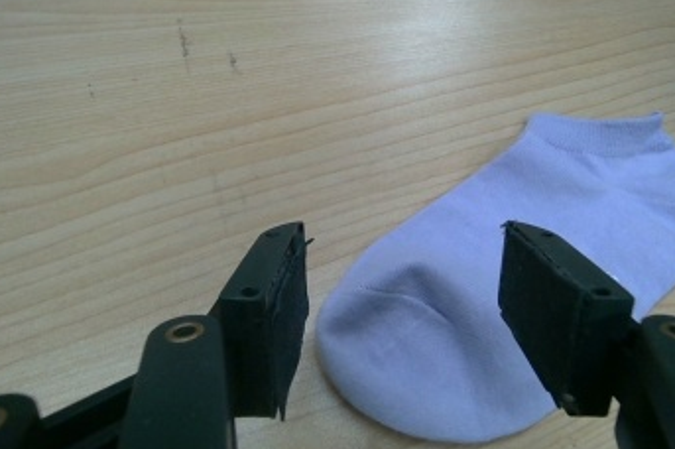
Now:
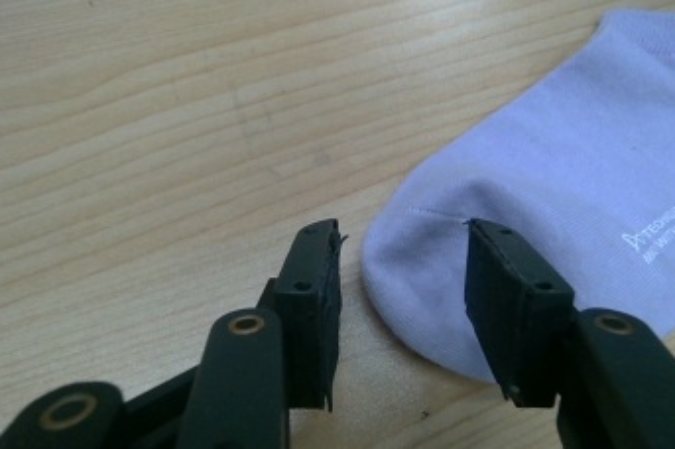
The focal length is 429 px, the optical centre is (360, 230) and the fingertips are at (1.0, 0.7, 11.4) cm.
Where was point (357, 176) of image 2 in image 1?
[317, 253]
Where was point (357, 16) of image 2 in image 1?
[324, 112]
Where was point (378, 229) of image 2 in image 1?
[332, 304]
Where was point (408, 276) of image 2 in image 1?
[356, 344]
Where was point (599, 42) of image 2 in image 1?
[523, 141]
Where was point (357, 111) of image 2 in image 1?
[320, 195]
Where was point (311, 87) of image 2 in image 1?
[282, 174]
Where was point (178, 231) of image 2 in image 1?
[159, 301]
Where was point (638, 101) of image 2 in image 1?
[554, 192]
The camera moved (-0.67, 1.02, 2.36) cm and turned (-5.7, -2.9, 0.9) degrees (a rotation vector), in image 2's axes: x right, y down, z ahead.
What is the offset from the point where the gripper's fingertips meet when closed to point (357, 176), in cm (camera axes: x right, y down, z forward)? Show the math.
Match in image 1: (317, 253)
Lens distortion: small
Without the rotation = (317, 253) rotated by (5.7, 2.9, -0.9) degrees = (339, 211)
Shift in y = 211 - 176 = 35 px
Pixels from centre = 211 - 230 = -19 px
Depth = (focal length * move down - pixels from centre * move ahead) / shift = (429 * 1.02 - (-19) * 2.36) / 35 = (437.58 - (-44.84)) / 35 = 482.42 / 35 = 13.8 cm
Right of the camera = (x - centre x) * depth / focal length = (357 - 360) * 13.8 / 429 = -0.1 cm
Down from the camera = (y - centre y) * depth / focal length = (176 - 230) * 13.8 / 429 = -1.7 cm
Offset = (right, down, depth) - fingertips = (-0.1, -1.7, 13.8) - (1.0, 0.7, 11.4) = (-1.1, -2.4, 2.4) cm
Between the fingers? no
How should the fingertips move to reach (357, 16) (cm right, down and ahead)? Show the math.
Match in image 1: (324, 112)
Lens distortion: small
Without the rotation = (324, 112) rotated by (5.7, 2.9, -0.9) degrees = (343, 66)
Shift in y = 66 - 16 = 50 px
Pixels from centre = 66 - 230 = -164 px
Depth = (focal length * move down - pixels from centre * move ahead) / shift = (429 * 1.02 - (-164) * 2.36) / 50 = (437.58 - (-387.04)) / 50 = 824.62 / 50 = 16.5 cm
Right of the camera = (x - centre x) * depth / focal length = (357 - 360) * 16.5 / 429 = -0.1 cm
Down from the camera = (y - centre y) * depth / focal length = (16 - 230) * 16.5 / 429 = -8.2 cm
Offset = (right, down, depth) - fingertips = (-0.1, -8.2, 16.5) - (1.0, 0.7, 11.4) = (-1.1, -8.9, 5.1) cm
Between the fingers? no
